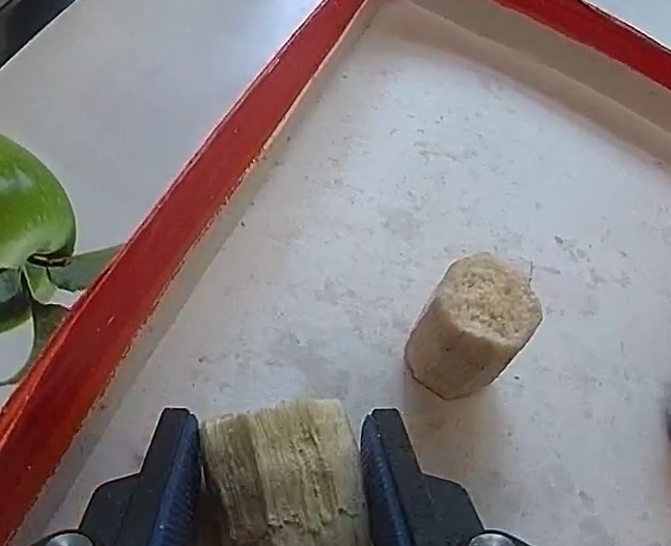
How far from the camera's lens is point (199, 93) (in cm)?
17.7

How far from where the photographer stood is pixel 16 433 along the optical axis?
3.72 inches

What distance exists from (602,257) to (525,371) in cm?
5.2

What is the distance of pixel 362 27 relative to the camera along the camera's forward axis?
21.2cm

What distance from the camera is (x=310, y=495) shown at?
0.333 ft

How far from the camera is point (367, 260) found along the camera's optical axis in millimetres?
163

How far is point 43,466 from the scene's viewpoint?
0.105 m

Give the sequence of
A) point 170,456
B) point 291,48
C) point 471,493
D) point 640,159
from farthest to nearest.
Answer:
point 640,159 > point 291,48 > point 471,493 > point 170,456

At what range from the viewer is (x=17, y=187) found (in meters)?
0.139

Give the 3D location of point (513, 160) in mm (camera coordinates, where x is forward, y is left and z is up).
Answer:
(195, -57, 35)

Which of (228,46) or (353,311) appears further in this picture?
(228,46)

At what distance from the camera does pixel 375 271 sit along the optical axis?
0.161 meters

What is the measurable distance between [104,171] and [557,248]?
128mm

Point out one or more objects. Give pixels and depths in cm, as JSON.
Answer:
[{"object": "red-rimmed tray", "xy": [207, 194], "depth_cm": 13.8}]

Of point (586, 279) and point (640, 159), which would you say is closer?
point (586, 279)

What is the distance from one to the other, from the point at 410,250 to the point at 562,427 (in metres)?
0.060

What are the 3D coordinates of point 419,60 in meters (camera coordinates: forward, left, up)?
(0.213, -0.030, 0.073)

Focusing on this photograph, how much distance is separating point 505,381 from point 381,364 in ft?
0.106
